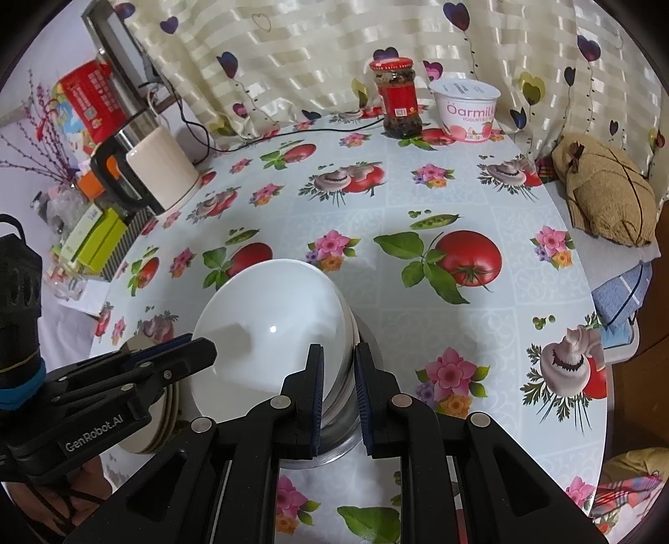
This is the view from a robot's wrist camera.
<question>Pixel x=390, y=318 or pixel x=136, y=189, farther from camera? Format: JSON</question>
<answer>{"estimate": "pixel x=136, y=189"}</answer>
<question>Which object lies further away from the lens, pixel x=351, y=76 or pixel x=430, y=214? Format: JSON</question>
<answer>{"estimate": "pixel x=351, y=76"}</answer>
<question>From where this photo was taken, how far away is pixel x=506, y=375 in centimeters? Format: JSON</question>
<answer>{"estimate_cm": 15.7}</answer>
<question>Find the distance between pixel x=398, y=432 and the camera. Give it in centimeters. Format: JSON</question>
<answer>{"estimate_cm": 6.9}</answer>
<question>Tell me how far into the scene pixel x=371, y=273 sits, measured from the camera. Give it in centimeters. Format: JSON</question>
<answer>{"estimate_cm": 24.2}</answer>
<question>How far is it from pixel x=398, y=432 over to pixel x=506, y=375 in centimeters? Format: JSON</question>
<answer>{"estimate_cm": 14.6}</answer>
<question>I want to know how far pixel x=351, y=76 is from pixel x=430, y=214. Give it in centimeters. Format: JSON</question>
<answer>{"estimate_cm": 35.7}</answer>
